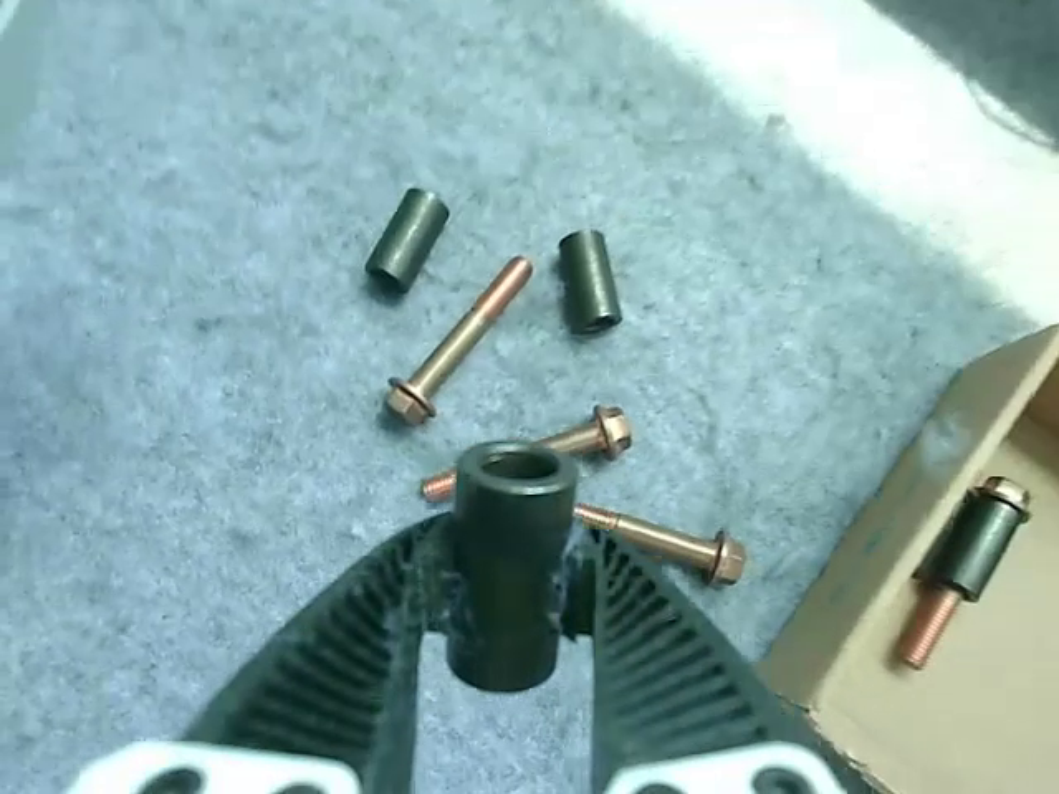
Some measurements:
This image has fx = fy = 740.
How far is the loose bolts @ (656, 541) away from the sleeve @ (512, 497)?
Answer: 16.2 cm
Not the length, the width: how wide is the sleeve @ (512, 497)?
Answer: 1.6 cm
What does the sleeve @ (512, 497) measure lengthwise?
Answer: 3.9 cm
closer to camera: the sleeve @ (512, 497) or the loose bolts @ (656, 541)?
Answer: the sleeve
